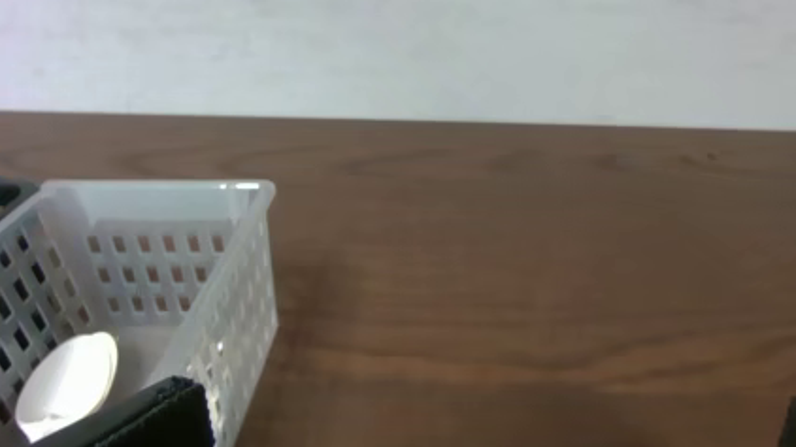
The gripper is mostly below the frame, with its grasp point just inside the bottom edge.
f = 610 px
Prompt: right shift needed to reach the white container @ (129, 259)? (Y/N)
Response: N

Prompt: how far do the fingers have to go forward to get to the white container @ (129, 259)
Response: 0.218 m

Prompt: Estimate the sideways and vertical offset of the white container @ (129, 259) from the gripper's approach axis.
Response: left 0.199 m; down 0.091 m

